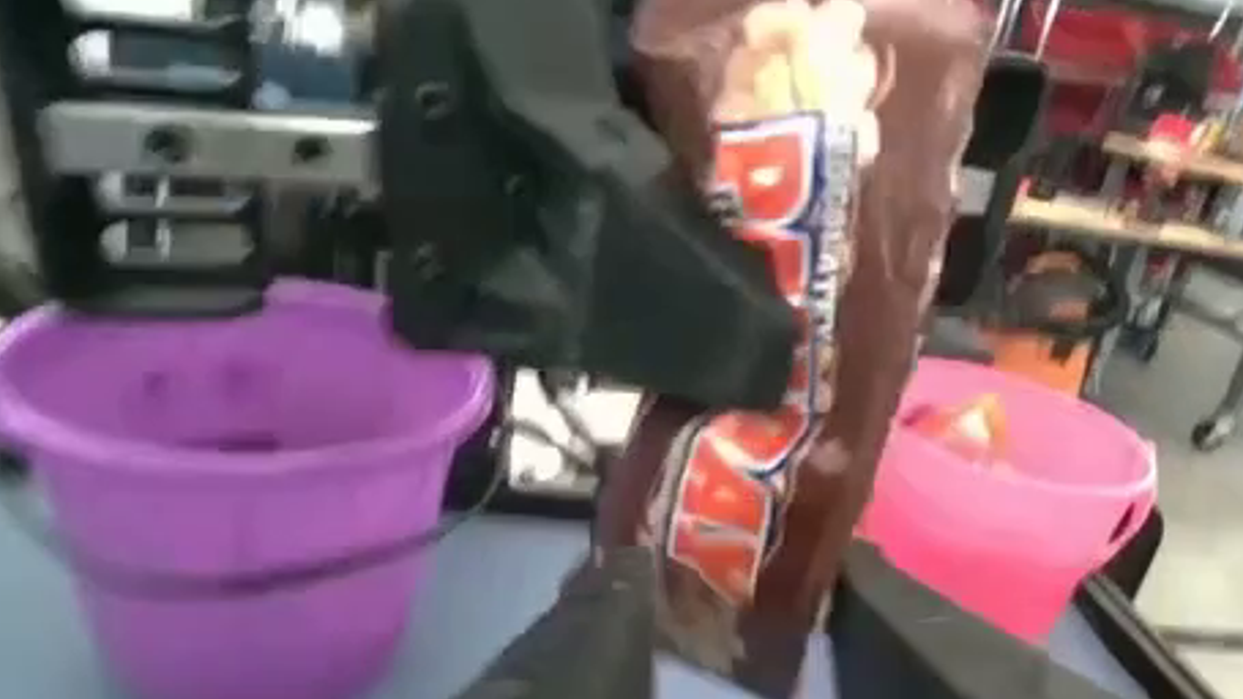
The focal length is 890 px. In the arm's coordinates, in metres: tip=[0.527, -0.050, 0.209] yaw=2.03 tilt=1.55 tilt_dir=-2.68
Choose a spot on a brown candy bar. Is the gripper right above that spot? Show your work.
Brown candy bar: at (809, 39)
Going straight down, the gripper lands at: (745, 579)
Offset right in the picture ~ -0.004 m
Offset up in the picture ~ 0.013 m
Picture right, in the arm's axes = (cos(yaw), sin(yaw)) = (cos(2.03), sin(2.03)) = (-0.443, 0.896)
Picture up, in the arm's axes = (-sin(yaw), cos(yaw)) = (-0.896, -0.443)
Move = offset right * picture right + offset up * picture up = -0.004 * (-0.443, 0.896) + 0.013 * (-0.896, -0.443) = (-0.010, -0.009) m
New position = tip + move = (0.527, -0.050) + (-0.010, -0.009) = (0.517, -0.059) m
Distance to move = sqrt((-0.010)**2 + (-0.009)**2) = 0.013 m
Lined up (within 0.02 m)? 0.013 < 0.02, so yes
